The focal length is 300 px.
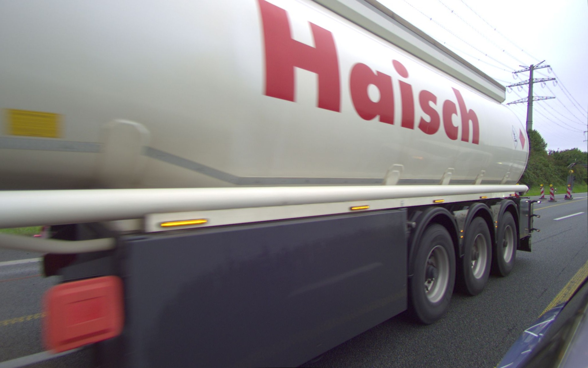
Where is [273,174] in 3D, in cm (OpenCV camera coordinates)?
(-11, -4, 202)

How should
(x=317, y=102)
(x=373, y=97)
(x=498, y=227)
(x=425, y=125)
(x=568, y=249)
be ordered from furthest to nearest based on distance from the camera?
(x=568, y=249), (x=498, y=227), (x=425, y=125), (x=373, y=97), (x=317, y=102)

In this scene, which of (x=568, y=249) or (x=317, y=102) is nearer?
(x=317, y=102)

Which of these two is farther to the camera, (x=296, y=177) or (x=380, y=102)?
(x=380, y=102)

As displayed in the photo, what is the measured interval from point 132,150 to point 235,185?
1.85 ft

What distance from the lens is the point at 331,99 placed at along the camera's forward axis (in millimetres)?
2154

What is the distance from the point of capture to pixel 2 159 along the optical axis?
1309 millimetres

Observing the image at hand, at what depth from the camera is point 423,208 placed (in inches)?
130

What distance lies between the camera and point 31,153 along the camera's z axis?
52.6 inches

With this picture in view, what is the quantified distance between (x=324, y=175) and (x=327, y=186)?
429 millimetres

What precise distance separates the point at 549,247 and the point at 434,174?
18.7ft

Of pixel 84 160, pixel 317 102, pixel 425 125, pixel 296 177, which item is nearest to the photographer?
pixel 84 160

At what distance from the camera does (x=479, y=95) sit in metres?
4.49

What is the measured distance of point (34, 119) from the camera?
1.24m

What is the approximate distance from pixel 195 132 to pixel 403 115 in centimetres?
198

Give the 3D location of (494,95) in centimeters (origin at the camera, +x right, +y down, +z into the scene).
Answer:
(390, -157, 581)

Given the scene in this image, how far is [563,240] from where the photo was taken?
790 centimetres

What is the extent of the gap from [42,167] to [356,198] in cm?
201

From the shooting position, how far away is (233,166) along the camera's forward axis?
71.6 inches

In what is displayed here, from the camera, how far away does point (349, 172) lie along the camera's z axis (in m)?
2.67

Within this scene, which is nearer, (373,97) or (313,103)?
(313,103)

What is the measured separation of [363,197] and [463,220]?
6.76ft

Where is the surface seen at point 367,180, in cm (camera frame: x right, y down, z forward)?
(71, 0, 279)
